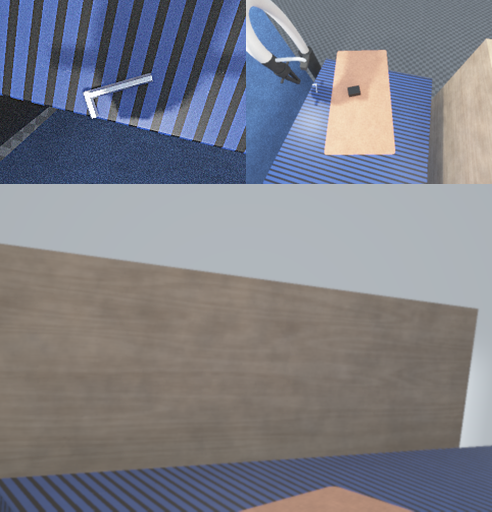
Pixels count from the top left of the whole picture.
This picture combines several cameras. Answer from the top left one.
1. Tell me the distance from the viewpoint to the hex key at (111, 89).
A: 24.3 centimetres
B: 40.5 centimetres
A
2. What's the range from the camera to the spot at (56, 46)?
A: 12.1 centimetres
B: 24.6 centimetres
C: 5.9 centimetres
B
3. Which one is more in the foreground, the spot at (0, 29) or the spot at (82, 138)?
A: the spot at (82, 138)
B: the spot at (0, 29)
B
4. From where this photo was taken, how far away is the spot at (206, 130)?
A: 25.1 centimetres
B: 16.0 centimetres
A
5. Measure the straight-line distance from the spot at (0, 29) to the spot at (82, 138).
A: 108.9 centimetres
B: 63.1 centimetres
B
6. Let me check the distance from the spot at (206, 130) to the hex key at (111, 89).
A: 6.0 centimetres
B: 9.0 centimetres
B
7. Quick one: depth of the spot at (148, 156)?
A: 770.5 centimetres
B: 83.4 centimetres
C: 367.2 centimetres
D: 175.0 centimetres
B
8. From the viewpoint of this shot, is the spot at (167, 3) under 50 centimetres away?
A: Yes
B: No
A
